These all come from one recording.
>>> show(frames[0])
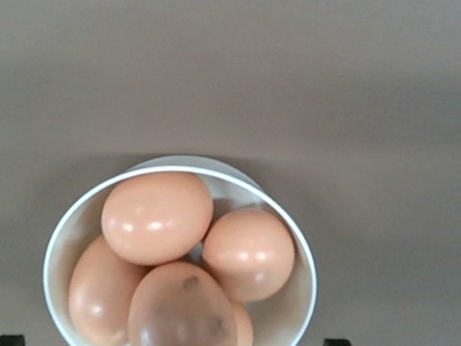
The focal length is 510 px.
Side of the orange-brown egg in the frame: left.
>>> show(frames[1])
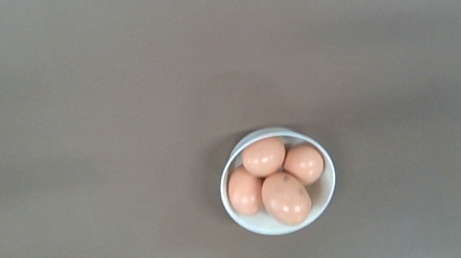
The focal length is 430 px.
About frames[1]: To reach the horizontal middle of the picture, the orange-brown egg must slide left.
